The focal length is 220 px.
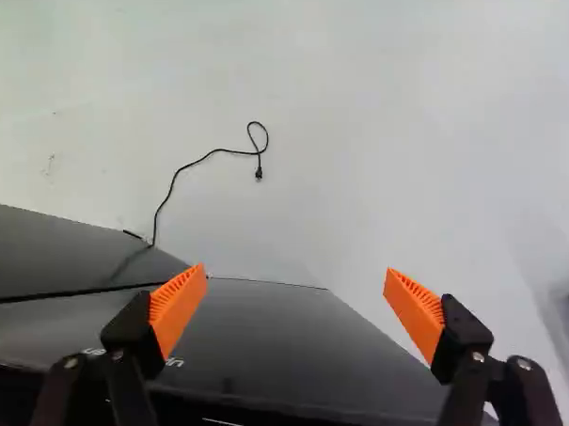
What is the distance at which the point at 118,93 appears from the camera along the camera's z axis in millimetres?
1160

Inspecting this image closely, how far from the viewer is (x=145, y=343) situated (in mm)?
113

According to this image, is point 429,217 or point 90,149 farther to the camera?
point 90,149

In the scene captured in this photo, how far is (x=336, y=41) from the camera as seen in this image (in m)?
1.175

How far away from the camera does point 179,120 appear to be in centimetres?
110.4

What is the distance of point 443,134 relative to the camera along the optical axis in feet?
3.336

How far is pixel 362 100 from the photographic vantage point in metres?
1.083

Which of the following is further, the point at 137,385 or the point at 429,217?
the point at 429,217

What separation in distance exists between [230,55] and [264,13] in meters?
0.319

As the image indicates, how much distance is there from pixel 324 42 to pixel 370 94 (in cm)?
37.7

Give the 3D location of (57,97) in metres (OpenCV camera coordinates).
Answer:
(-1.122, -0.573, 1.177)

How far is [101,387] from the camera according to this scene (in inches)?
4.16

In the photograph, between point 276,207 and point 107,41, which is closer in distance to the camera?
point 276,207

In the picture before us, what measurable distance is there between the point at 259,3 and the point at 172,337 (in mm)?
1657

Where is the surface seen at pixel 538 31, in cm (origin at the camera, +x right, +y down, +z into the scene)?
(141.3, -101.8, 113.8)

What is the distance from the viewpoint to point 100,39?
1259 millimetres

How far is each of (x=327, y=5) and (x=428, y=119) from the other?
33.12 inches
